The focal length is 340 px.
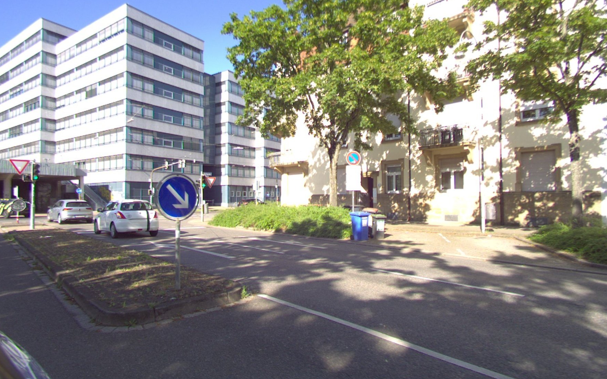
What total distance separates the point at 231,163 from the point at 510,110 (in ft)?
167

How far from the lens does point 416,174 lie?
21006mm

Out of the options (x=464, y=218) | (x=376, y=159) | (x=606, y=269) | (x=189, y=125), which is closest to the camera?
(x=606, y=269)

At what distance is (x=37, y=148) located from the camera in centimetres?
5836

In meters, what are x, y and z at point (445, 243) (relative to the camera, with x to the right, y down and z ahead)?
(4.93, 1.82, 12.09)

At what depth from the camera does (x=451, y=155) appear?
19555 mm

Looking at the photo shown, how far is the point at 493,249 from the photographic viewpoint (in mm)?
10468

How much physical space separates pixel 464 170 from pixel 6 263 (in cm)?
1961

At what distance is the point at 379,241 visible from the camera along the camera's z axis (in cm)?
1284

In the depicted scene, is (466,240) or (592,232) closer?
(592,232)

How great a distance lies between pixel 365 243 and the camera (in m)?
12.4

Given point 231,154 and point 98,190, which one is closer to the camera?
point 98,190

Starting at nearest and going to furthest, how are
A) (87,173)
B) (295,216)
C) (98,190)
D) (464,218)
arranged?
(295,216) → (464,218) → (87,173) → (98,190)

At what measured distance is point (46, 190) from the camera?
181ft

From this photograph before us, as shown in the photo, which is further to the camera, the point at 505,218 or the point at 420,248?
the point at 505,218

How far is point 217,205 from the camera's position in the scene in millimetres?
63168

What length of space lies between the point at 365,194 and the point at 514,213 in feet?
32.2

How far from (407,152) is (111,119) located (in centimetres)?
4468

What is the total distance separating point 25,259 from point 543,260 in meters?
13.1

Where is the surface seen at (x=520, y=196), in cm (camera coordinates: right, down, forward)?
(1069, 35, 1721)

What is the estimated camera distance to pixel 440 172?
2014cm

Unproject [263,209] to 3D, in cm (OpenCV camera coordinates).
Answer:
(-215, 105, 1863)

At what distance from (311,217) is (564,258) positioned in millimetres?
9086
